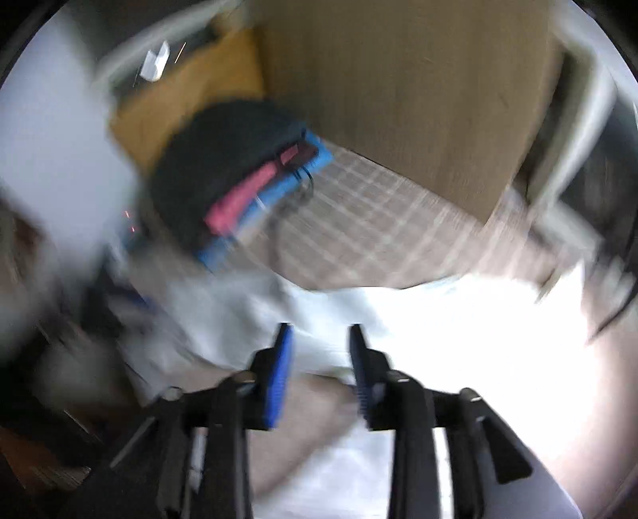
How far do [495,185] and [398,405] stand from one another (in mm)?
340

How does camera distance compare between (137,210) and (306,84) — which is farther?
(137,210)

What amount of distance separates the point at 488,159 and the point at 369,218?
213 mm

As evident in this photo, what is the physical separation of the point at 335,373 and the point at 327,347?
38 millimetres

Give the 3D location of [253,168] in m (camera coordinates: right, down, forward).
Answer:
(-0.098, -0.146, 0.335)

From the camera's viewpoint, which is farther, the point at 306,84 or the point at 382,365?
the point at 306,84

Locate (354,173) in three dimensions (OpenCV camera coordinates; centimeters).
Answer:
(6.6, -17.5, 43.5)

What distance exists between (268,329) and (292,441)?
0.542 feet

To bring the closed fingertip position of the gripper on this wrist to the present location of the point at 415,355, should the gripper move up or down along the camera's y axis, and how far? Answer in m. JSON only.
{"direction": "down", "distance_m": 0.080}

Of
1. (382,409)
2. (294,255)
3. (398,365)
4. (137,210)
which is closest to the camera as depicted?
(382,409)

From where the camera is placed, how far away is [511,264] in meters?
0.31

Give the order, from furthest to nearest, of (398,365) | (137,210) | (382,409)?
(137,210), (398,365), (382,409)

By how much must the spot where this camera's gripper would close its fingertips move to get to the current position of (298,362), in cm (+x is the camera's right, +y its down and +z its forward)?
(-3.0, 9.2, 18.4)

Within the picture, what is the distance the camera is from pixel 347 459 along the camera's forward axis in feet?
0.80

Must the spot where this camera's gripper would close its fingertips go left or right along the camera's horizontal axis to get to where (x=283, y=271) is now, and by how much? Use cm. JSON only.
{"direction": "left", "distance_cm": 5.7}

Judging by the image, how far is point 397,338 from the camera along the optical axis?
1.000ft

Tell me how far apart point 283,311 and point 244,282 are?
0.08m

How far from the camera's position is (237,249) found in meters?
0.41

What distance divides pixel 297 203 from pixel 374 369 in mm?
378

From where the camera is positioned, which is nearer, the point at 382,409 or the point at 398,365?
the point at 382,409

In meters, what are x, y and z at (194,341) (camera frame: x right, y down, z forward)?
(-0.201, 0.121, 0.347)

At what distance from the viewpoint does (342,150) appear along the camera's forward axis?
0.46 meters

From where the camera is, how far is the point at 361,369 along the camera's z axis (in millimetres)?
90

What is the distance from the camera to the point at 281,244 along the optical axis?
1.299ft

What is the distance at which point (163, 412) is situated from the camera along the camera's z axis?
0.186 feet

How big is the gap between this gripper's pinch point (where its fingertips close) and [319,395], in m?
0.21

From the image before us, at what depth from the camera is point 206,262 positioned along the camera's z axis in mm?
394
